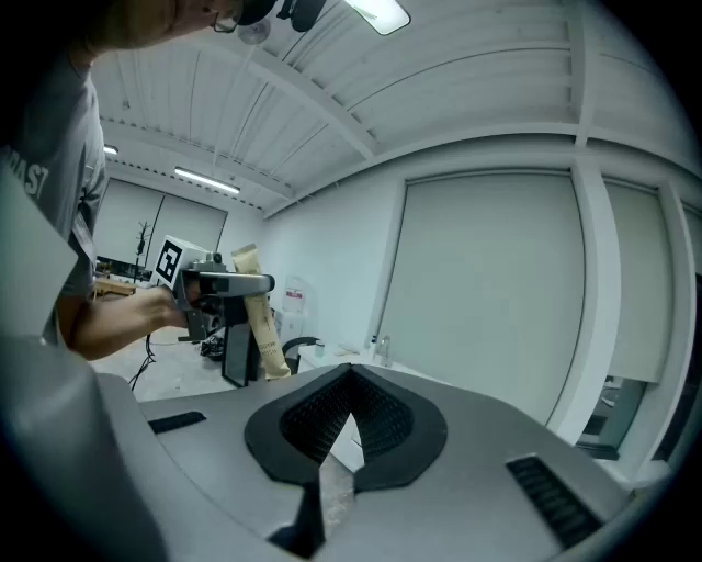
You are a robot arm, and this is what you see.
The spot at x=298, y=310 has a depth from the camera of 1.86m.
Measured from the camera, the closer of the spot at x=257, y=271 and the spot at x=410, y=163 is the spot at x=257, y=271.
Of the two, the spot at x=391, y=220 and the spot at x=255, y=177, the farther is the spot at x=255, y=177.
